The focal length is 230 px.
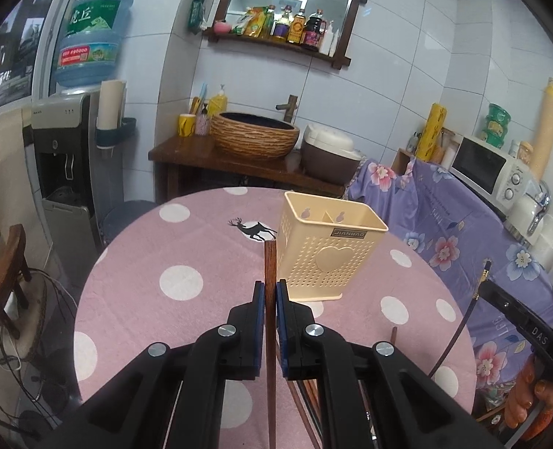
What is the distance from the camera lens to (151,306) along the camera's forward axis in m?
0.265

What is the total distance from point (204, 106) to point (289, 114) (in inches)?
17.50

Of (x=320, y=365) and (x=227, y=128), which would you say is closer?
(x=320, y=365)

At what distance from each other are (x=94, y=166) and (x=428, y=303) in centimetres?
107.4

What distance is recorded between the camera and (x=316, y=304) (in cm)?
34.8

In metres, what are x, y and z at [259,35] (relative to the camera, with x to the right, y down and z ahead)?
(-0.072, -0.915, 0.802)

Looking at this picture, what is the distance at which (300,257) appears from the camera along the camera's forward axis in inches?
11.16

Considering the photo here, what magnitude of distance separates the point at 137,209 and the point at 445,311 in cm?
111.4

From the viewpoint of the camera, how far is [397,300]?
0.392m

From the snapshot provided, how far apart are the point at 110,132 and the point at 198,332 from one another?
0.683 metres

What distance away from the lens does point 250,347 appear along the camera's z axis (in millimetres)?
69

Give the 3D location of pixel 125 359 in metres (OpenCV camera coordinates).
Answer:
(-0.181, 0.161, 0.190)

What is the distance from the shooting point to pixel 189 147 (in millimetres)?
846

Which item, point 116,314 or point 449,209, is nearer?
point 116,314

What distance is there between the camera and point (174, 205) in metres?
0.480

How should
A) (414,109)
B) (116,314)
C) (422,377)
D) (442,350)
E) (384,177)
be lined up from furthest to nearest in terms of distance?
1. (414,109)
2. (384,177)
3. (442,350)
4. (116,314)
5. (422,377)

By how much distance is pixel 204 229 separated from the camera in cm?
43.6
